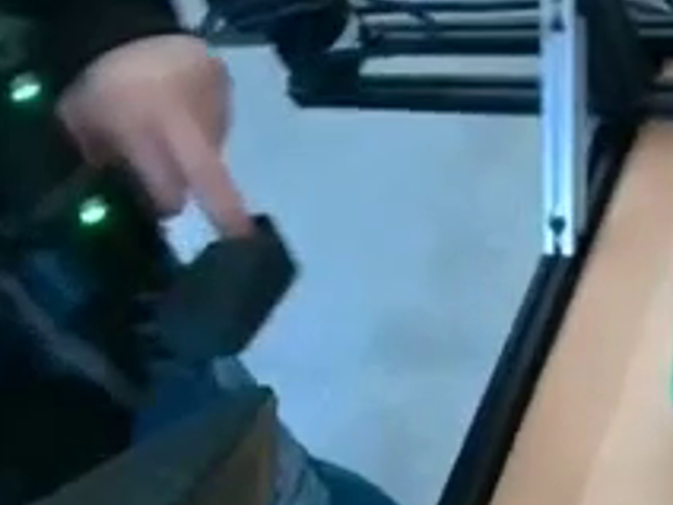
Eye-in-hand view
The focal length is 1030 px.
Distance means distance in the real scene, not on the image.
Can you measure the spot at pixel column 506, row 147 to the spot at pixel column 588, row 465? Reply in plain English.
The spot at pixel column 506, row 147 and the spot at pixel column 588, row 465 sit about 4.7 ft from each other.

From the camera's point of view, is the spot at pixel column 588, row 465 more than 1 ft away? Reply YES or NO.
YES.

farther from camera: the spot at pixel column 442, row 309 or the spot at pixel column 607, row 427? Reply in plain English.
Of the pair the spot at pixel column 442, row 309 and the spot at pixel column 607, row 427, the one farther out is the spot at pixel column 442, row 309.

I need to know: is the spot at pixel column 528, row 87 nearer the camera than the spot at pixel column 506, row 147 is? Reply YES or NO.
YES.

What's the z-distance of the spot at pixel column 420, row 179 from the camera? Reply in plain English.
The depth of the spot at pixel column 420, row 179 is 6.5 ft.

Where along the depth axis is the spot at pixel column 506, row 179, counting from the camera? Reply in plain English.
From where the picture was taken, the spot at pixel column 506, row 179 is about 6.1 ft away.

I'd like to know the distance between the spot at pixel column 506, row 179 and the spot at pixel column 442, row 309. Reply in plain English.
As the crow flies, the spot at pixel column 506, row 179 to the spot at pixel column 442, row 309 is 0.9 ft.

Please give distance of the spot at pixel column 420, row 179 from the spot at pixel column 528, row 87. Reply in plain English.
Measured in 3D, the distance from the spot at pixel column 420, row 179 to the spot at pixel column 528, row 87 is 4.2 ft.

